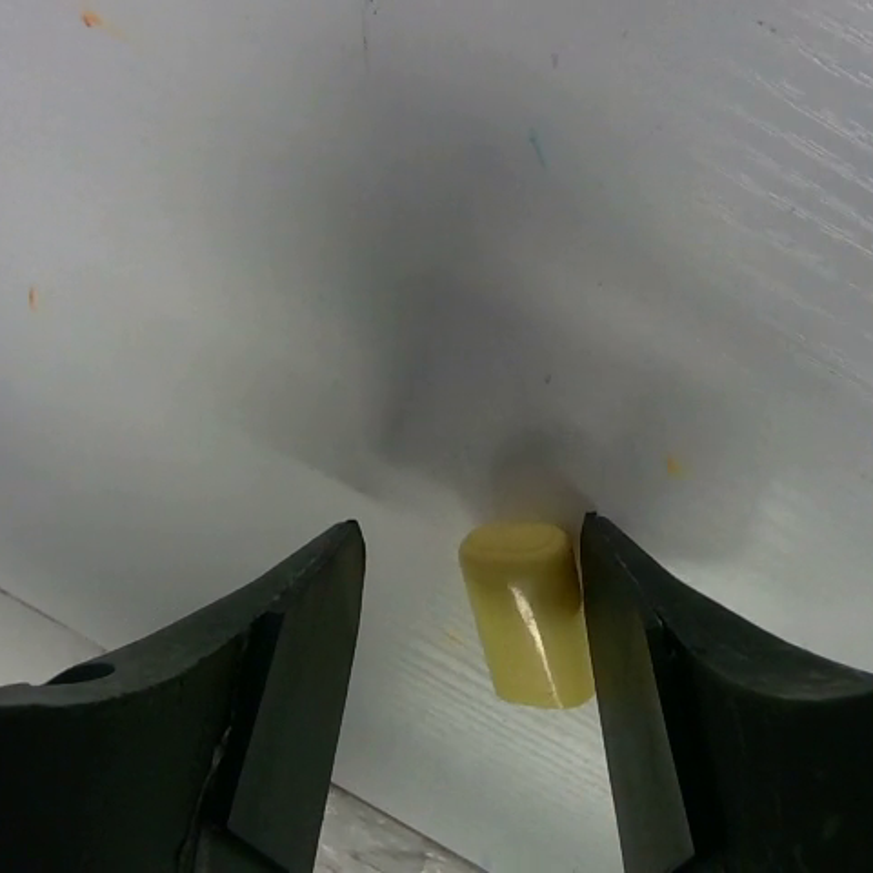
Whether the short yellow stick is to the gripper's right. yes
